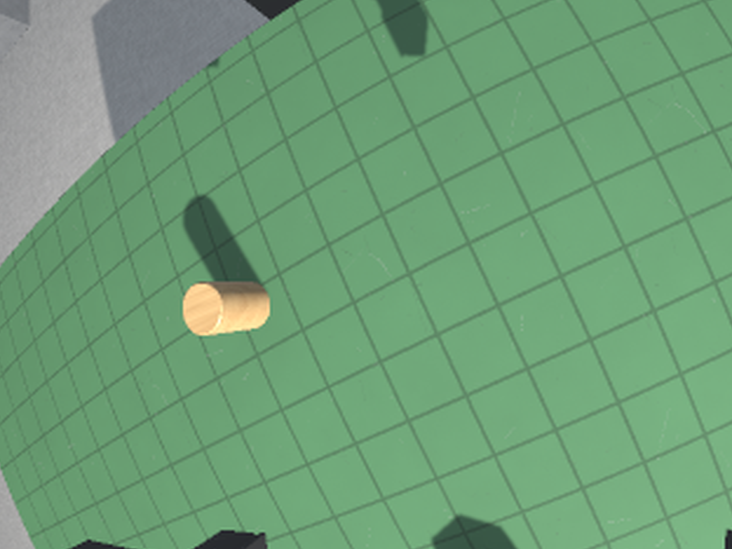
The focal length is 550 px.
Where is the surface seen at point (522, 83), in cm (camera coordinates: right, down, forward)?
(7.3, -9.6, 25.3)

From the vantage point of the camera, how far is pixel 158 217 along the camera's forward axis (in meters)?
0.333

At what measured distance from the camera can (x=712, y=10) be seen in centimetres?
21.7

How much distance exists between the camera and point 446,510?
0.261 m

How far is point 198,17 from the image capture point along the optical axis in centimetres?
145.6

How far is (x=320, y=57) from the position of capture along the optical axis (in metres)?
0.294

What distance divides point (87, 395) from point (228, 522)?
14.2 centimetres

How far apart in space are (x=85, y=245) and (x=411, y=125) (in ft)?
0.803

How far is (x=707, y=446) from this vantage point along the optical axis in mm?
213

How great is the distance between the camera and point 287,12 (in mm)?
305

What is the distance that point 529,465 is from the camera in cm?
24.6

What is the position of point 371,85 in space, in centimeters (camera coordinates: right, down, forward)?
(0.0, -10.0, 28.2)
